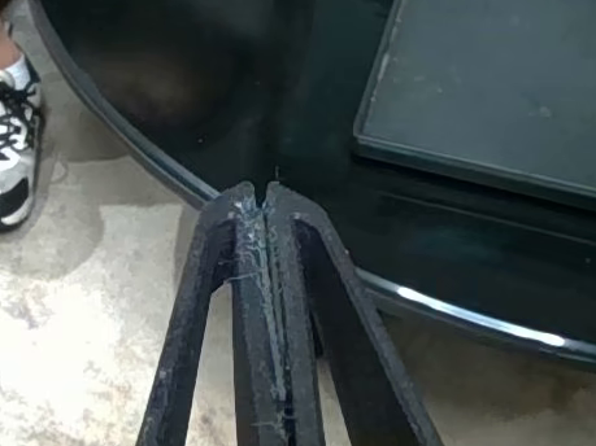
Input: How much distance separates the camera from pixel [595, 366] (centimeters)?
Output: Looks like 44.1 centimeters.
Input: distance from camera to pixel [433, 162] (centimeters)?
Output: 50.8 centimeters.
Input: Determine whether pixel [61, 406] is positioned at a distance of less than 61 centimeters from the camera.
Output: no
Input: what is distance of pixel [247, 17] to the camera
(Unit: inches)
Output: Around 24.0 inches.
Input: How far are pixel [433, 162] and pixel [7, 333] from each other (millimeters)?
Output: Best guess: 609 millimeters.
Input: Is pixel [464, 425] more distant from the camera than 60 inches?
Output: no
